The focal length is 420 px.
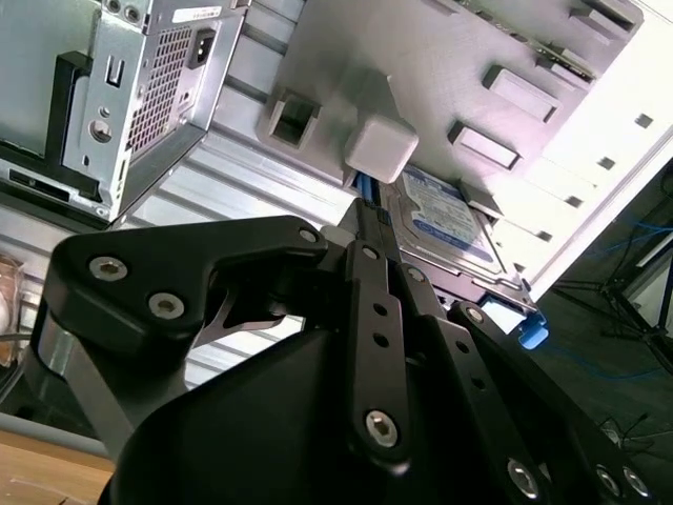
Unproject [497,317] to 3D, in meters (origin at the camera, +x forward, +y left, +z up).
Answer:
(0.234, -0.092, -0.038)

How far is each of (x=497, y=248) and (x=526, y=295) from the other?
46 millimetres

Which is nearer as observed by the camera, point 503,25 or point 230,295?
point 230,295

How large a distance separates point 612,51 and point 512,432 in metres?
0.33

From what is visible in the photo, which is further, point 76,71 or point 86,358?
point 76,71

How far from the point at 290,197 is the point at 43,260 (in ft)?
0.88

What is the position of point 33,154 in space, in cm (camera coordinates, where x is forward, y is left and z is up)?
(19.1, 14.1, 4.5)

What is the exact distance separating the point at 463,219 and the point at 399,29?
0.14 m

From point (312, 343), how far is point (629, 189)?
38.4 cm

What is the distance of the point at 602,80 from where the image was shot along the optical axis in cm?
31.3

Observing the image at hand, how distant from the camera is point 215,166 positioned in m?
0.36

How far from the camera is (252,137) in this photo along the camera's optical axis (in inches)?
13.67

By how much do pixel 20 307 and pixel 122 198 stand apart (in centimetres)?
34.9

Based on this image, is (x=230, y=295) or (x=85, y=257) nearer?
(x=85, y=257)

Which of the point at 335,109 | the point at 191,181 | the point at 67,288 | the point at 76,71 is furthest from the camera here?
the point at 191,181

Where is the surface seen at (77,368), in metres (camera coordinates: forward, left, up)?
(0.074, 0.047, -0.021)

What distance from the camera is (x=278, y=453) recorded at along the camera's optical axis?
0.06m

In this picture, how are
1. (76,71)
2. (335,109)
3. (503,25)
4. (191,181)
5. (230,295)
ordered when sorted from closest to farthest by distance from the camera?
(230,295) → (76,71) → (503,25) → (335,109) → (191,181)

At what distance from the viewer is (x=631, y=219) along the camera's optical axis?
1247 millimetres

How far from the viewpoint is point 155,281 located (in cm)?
7.7

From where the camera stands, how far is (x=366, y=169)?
20.7 cm

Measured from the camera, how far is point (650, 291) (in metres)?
1.23

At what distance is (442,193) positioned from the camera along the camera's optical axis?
318 millimetres
